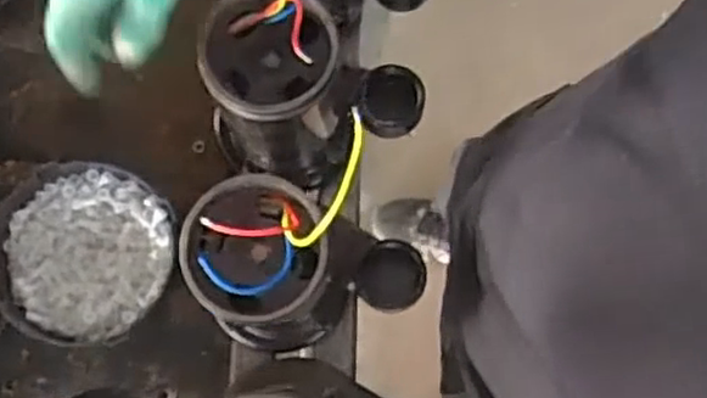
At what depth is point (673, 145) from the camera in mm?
302

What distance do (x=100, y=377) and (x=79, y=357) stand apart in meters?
0.024

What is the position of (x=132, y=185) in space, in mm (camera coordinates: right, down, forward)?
(-179, -11, 639)

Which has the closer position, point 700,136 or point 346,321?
point 700,136

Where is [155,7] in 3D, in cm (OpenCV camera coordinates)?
(-11.0, -10.6, 43.8)

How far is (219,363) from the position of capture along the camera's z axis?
64.9 cm

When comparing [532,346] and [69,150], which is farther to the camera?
[69,150]

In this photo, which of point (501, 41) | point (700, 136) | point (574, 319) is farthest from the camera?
point (501, 41)

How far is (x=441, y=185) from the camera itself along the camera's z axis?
138.2cm

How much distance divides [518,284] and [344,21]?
33.4 centimetres

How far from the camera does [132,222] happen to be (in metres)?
0.638

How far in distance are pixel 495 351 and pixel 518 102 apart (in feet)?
3.039

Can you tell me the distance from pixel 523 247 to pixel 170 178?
373mm

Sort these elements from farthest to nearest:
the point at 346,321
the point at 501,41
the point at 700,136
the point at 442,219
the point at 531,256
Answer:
the point at 442,219
the point at 501,41
the point at 346,321
the point at 531,256
the point at 700,136

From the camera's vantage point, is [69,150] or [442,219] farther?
[442,219]

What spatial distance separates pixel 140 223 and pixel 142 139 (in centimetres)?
9.6

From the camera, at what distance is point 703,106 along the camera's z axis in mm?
285

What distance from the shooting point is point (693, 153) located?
0.291 metres

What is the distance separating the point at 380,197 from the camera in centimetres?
141.2

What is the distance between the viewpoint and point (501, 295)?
17.53 inches

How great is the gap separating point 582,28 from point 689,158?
103.4 cm

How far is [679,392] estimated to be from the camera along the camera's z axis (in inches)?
11.48

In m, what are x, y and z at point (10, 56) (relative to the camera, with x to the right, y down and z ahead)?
(-0.304, -0.126, 0.692)
